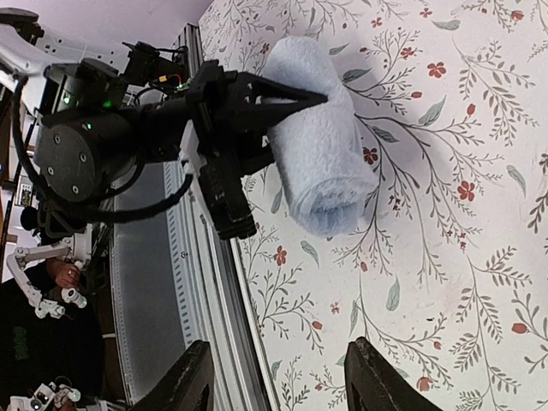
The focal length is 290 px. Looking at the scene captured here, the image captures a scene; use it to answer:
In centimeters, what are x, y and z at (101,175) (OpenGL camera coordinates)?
(-11.8, 1.9, -17.4)

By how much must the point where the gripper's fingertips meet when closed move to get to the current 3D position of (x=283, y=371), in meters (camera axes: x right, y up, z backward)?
(0.007, -0.117, -0.168)

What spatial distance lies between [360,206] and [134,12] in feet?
2.506

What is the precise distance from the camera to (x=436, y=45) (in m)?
0.200

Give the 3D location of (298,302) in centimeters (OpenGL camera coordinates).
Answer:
(2.2, -9.4, -26.5)

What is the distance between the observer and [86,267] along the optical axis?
0.952 m

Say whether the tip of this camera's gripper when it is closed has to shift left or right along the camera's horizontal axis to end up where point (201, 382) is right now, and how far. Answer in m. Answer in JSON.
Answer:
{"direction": "left", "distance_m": 0.025}

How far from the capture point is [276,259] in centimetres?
29.4

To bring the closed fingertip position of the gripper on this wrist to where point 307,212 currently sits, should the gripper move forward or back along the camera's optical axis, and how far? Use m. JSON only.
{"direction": "forward", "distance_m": 0.088}

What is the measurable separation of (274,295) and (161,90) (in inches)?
20.85

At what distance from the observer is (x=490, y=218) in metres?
0.159

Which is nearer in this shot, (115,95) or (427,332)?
(427,332)

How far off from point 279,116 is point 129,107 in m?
0.139

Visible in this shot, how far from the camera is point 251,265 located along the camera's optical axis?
321mm

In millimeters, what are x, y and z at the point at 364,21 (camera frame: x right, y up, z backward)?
(95, 193, -259)

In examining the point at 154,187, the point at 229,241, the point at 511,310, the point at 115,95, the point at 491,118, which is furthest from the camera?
the point at 154,187

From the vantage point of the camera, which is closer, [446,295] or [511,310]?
[511,310]

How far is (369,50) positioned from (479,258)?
0.697 ft

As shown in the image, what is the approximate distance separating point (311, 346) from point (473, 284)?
152 mm

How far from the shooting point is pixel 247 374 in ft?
0.969

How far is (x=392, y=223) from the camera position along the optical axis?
21.3 cm

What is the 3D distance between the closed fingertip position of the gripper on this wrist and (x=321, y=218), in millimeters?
108

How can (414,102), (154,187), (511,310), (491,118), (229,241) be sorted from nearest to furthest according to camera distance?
(511,310) → (491,118) → (414,102) → (229,241) → (154,187)

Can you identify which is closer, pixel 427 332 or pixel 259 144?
pixel 427 332

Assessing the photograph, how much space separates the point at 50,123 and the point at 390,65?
0.281 meters

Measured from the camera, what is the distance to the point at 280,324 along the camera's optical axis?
0.905 ft

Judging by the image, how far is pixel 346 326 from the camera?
225 mm
